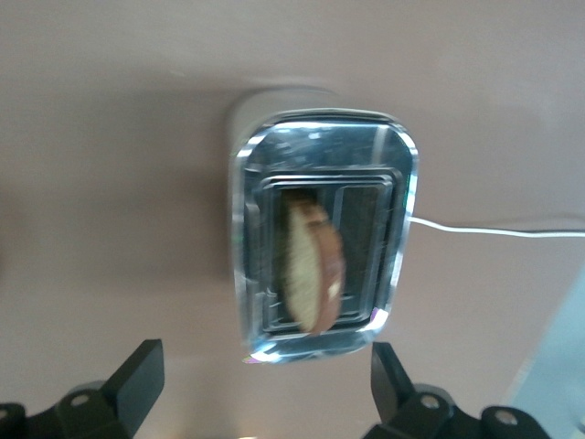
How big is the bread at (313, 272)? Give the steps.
Physical size ~ 10.7 cm
Edge pixels: (313, 333), (315, 201)
Size in the image = sqrt((315 - 313)**2 + (333 - 201)**2) = 132 px
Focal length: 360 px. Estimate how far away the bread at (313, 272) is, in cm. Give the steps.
Depth = focal length * physical size / size in the image = 360 * 10.7 / 132 = 29.2 cm
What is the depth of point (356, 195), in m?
0.295
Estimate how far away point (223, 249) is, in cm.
49.3
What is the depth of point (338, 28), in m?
0.403
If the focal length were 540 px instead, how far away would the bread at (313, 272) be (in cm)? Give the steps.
Depth = focal length * physical size / size in the image = 540 * 10.7 / 132 = 43.8 cm
